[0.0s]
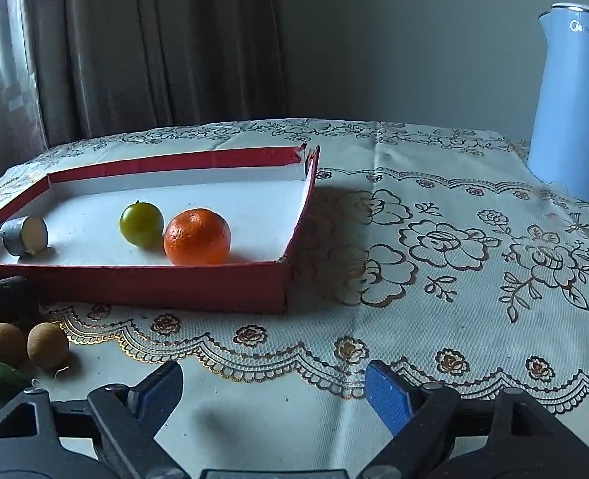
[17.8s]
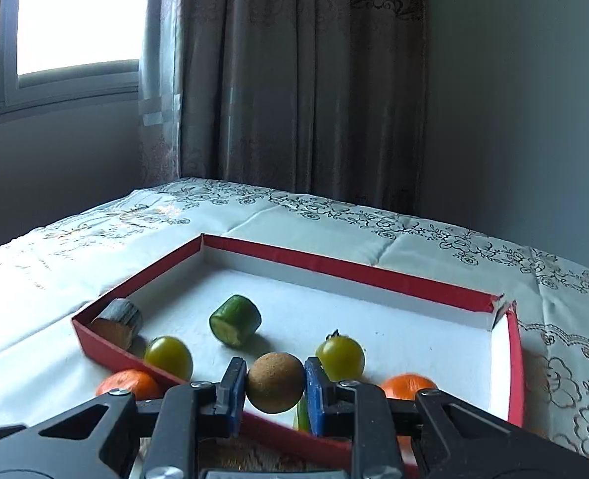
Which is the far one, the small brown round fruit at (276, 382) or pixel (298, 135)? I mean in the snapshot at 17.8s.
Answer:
Pixel (298, 135).
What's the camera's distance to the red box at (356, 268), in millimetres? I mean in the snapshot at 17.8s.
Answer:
~344 mm.
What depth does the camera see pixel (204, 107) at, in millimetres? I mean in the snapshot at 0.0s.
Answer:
~1042 mm.
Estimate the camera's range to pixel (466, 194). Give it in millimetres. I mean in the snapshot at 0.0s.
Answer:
~338 mm.
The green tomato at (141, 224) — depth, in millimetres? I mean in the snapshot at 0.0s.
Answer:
~262 mm.
